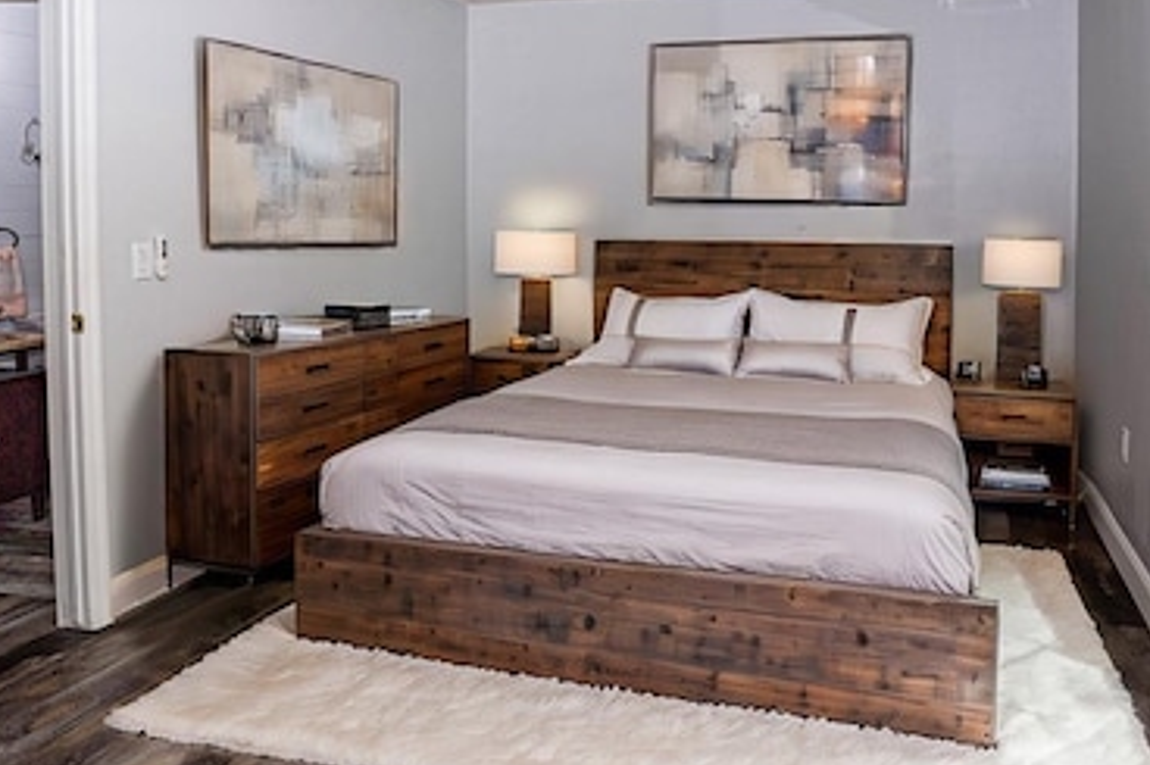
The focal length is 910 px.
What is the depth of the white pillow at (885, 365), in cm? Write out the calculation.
Endpoints: (849, 366), (930, 371)
Actual span ≈ 34.9 cm
Span in pixels = √((930 − 849)² + (371 − 366)²) = 81 px
Distance from the camera = focal length × actual span / span in pixels = 910 × 34.9 / 81 = 392.1 cm
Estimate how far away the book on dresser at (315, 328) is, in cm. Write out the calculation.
Endpoints: (277, 330), (352, 330)
Actual span ≈ 29.6 cm
Span in pixels = 352 − 277 = 75 px
Distance from the camera = focal length × actual span / span in pixels = 910 × 29.6 / 75 = 359.1 cm
